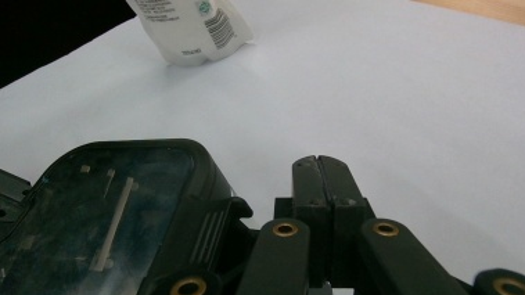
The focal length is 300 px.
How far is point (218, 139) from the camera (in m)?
0.235
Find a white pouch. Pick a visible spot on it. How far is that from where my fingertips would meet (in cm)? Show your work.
Where the fingertips would meet: pixel (316, 183), depth: about 11.2 cm
White pouch: pixel (197, 29), depth: about 27.1 cm
Ahead = object depth - fingertip depth = 27.1 - 11.2 = 15.9 cm
Right of the fingertips: about -9.5 cm
Down from the fingertips: about -13.0 cm
Distance = sqrt(ahead^2 + right^2 + down^2) = sqrt(15.9^2 + (-9.5)^2 + (-13.0)^2) = 22.6 cm
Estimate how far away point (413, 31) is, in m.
0.266
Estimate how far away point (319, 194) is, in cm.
8.3
